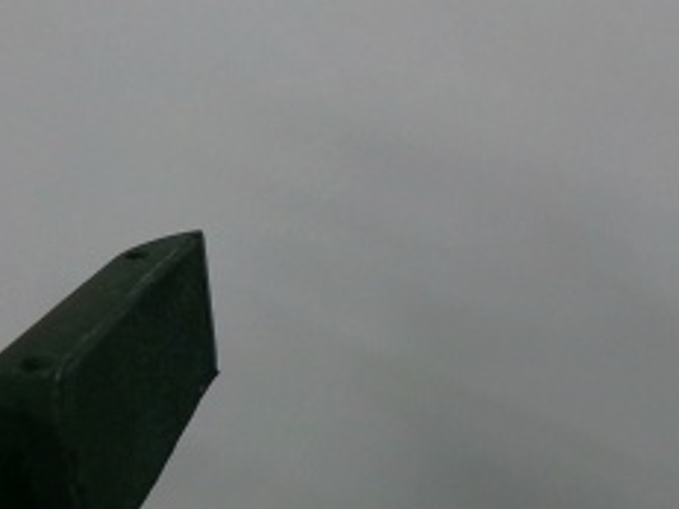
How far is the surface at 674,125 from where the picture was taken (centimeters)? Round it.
20 cm

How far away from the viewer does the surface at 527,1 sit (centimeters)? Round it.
23 cm

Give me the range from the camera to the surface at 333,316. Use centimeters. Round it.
16 cm

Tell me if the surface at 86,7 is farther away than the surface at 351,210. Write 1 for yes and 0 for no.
1

